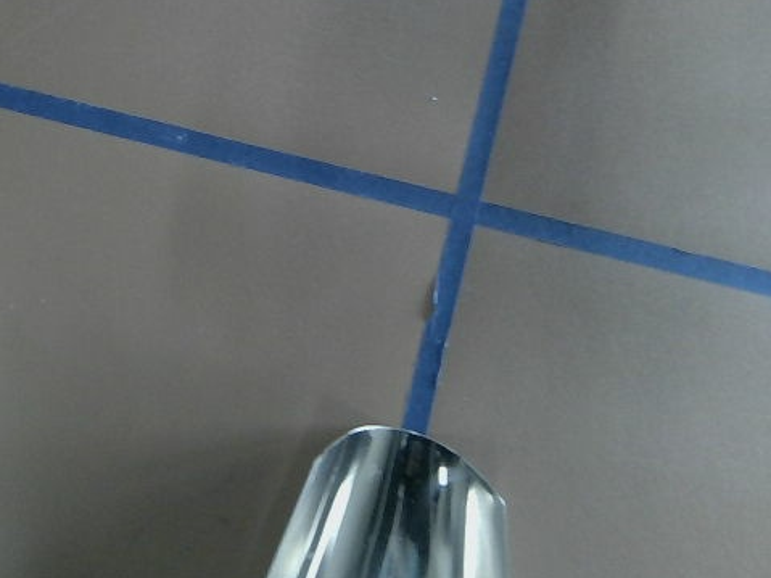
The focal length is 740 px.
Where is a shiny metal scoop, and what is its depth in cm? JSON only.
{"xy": [393, 519], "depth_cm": 26.9}
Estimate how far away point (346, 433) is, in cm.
27.8
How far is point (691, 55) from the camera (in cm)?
31.1
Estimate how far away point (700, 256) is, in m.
0.301
